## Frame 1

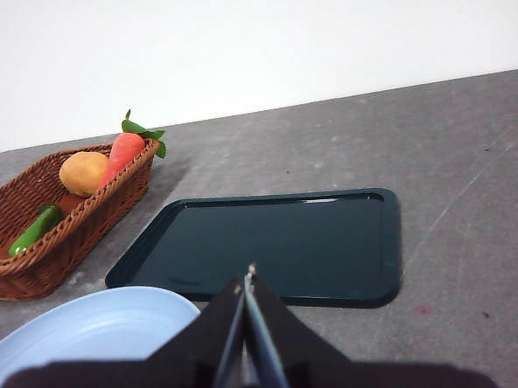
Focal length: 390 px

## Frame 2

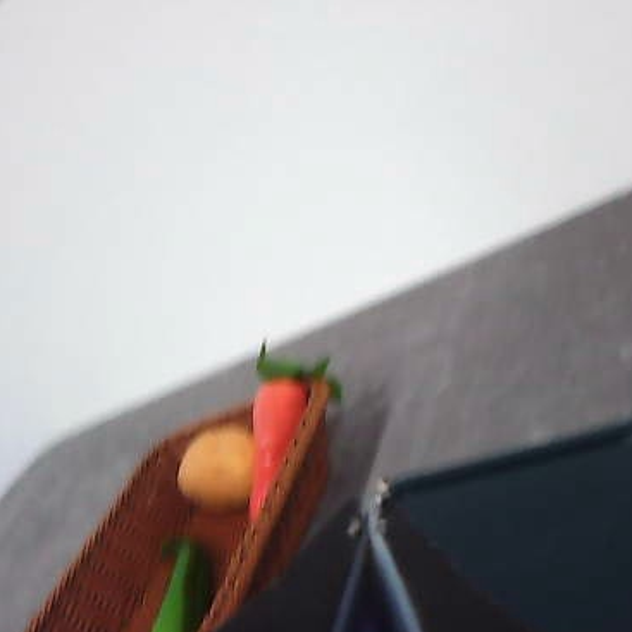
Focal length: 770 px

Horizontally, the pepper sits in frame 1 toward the left.
